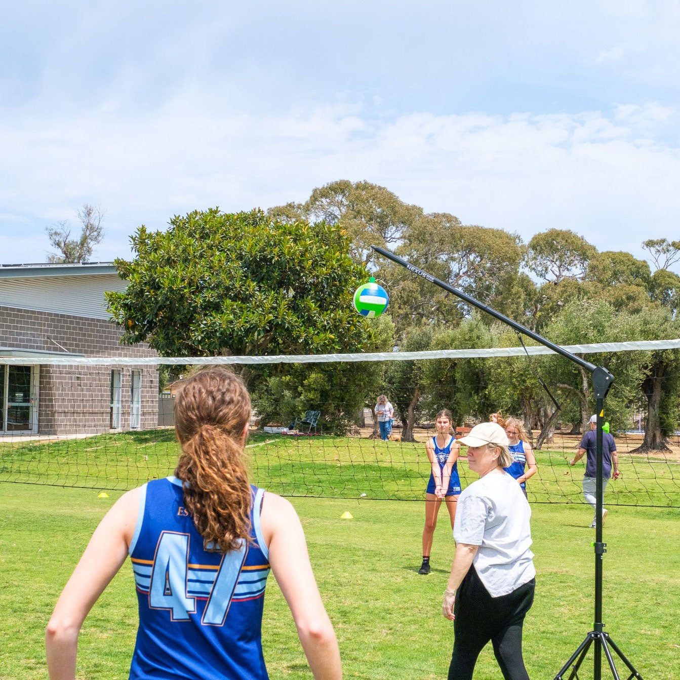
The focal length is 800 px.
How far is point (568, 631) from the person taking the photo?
640 centimetres

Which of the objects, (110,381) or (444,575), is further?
(110,381)

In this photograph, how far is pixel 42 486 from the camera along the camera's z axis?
16234mm

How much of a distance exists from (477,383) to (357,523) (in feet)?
60.5

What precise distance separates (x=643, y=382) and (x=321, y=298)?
42.0ft

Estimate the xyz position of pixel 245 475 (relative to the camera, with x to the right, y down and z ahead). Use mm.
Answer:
(-257, 367, 2166)

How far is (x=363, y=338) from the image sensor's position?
22.4 metres

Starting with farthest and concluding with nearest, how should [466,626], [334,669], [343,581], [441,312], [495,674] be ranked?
[441,312] → [343,581] → [495,674] → [466,626] → [334,669]

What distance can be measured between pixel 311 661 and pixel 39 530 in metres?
9.71

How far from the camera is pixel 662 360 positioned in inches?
1030

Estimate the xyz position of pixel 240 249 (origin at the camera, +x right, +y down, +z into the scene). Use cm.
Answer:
(-269, -244, 2166)

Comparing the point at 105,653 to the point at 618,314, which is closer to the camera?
the point at 105,653

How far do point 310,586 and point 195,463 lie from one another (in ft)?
1.45

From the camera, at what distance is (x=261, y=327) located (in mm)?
20734

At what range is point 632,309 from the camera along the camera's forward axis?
47.5 metres

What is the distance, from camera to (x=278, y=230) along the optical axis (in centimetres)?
2248

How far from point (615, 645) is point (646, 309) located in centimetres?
2842

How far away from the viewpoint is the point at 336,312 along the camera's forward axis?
2170 cm

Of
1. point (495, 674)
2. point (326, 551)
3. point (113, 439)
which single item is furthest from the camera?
point (113, 439)

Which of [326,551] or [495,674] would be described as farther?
[326,551]

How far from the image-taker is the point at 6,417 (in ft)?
79.8

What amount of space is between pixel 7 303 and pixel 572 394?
1841 cm

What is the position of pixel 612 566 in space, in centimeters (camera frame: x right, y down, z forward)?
(313, 260, 916)
